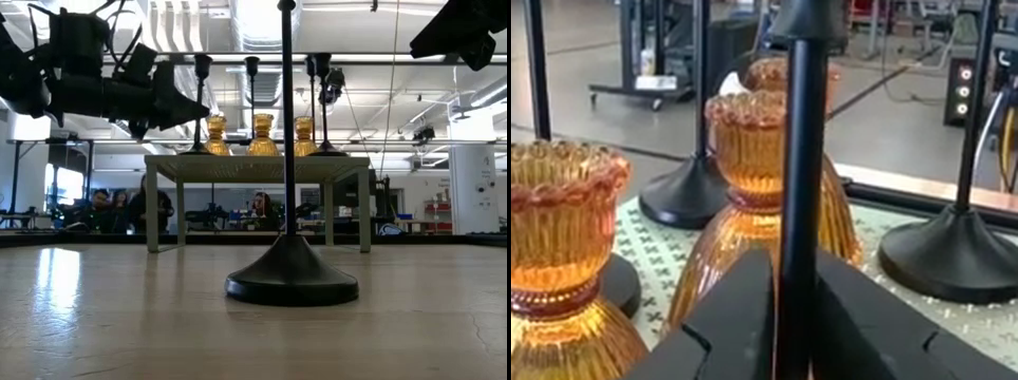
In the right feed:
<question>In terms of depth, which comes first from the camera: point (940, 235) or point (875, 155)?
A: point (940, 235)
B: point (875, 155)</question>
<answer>A</answer>
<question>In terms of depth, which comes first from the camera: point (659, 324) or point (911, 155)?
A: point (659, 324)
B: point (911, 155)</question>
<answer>A</answer>
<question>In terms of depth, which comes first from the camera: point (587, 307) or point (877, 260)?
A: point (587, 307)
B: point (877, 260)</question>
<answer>A</answer>
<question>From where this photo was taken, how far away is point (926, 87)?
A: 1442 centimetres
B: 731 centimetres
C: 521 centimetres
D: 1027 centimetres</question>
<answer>C</answer>
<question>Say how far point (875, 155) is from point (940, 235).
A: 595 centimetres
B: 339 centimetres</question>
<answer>B</answer>
